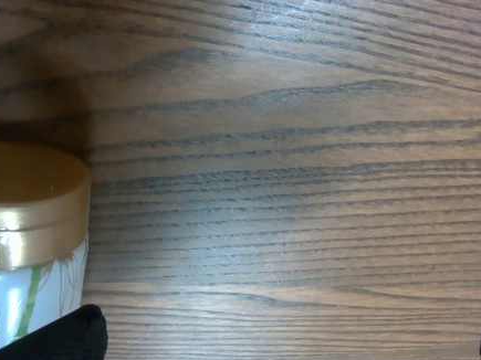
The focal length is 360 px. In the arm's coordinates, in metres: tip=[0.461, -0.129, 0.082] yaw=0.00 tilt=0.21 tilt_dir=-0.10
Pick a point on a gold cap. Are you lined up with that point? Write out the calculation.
Gold cap: at (10, 186)
Spot straight below the gripper: (248, 186)
Gap right in the picture: about -0.081 m
Gap up in the picture: about 0.024 m
Picture right, in the arm's axes = (cos(yaw), sin(yaw)) = (cos(0.00), sin(0.00)) = (1.000, 0.000)
Picture up, in the arm's axes = (-sin(yaw), cos(yaw)) = (0.000, 1.000)
Move = gap right * picture right + gap up * picture up = -0.081 * (1.000, 0.000) + 0.024 * (0.000, 1.000) = (-0.081, 0.024) m
Goal = tip + move = (0.461, -0.129) + (-0.081, 0.024) = (0.380, -0.105) m
Length of the move = sqrt((-0.081)^2 + 0.024^2) = 0.084 m
Lined up (within 0.02 m)? 0.084 >= 0.02, so no
